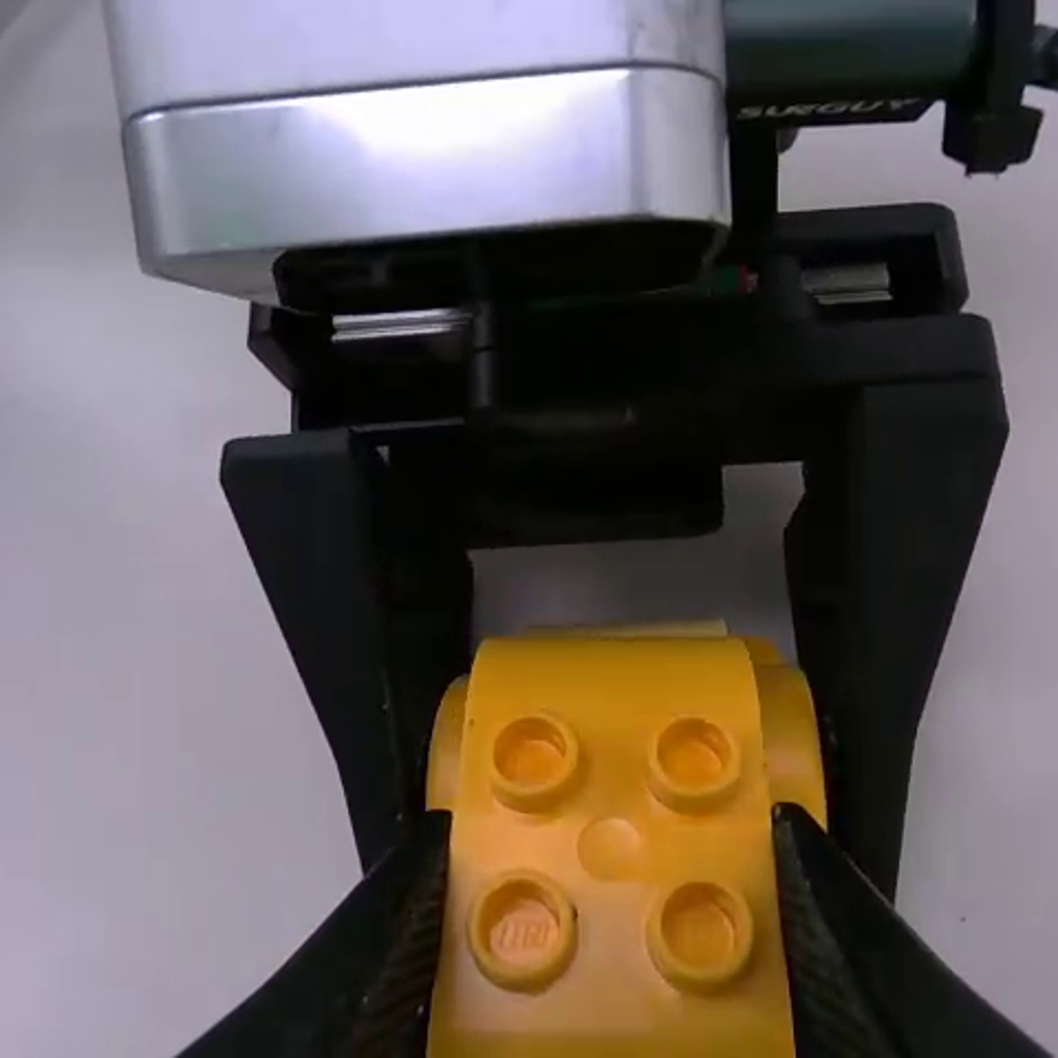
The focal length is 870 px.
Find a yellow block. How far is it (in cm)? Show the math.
Pixel: (602, 761)
Edge pixels: (452, 845), (770, 845)
Size in pixels = 770 − 452 = 318 px
Physical size ≈ 3.1 cm
Distance from the camera = focal length × physical size / size in pixels = 870 × 3.1 / 318 = 8.5 cm
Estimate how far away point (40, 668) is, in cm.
17.5
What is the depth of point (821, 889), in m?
0.073
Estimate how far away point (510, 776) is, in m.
0.089
